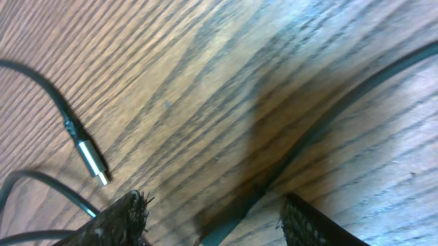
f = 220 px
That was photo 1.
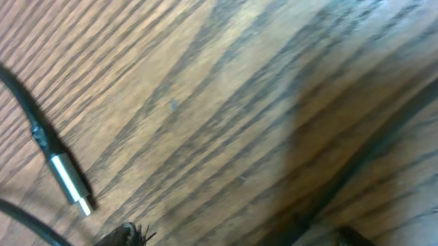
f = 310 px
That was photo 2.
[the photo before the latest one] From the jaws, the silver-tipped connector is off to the left as seen in the photo.
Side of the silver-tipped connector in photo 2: left.
